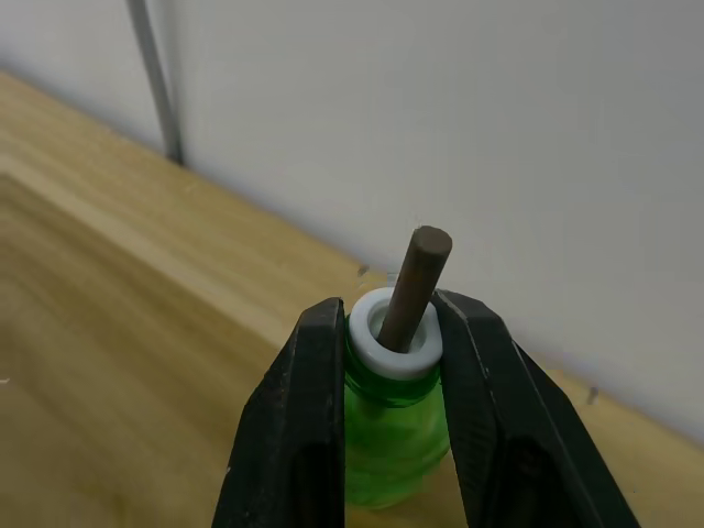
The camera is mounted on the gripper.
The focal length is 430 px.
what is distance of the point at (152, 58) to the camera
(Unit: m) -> 0.208 meters.
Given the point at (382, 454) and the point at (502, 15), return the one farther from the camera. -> The point at (502, 15).
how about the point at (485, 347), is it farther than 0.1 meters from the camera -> No.
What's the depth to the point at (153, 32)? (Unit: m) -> 0.197 meters.
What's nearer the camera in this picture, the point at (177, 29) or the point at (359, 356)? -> The point at (359, 356).
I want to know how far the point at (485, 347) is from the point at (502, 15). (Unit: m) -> 0.101 meters.
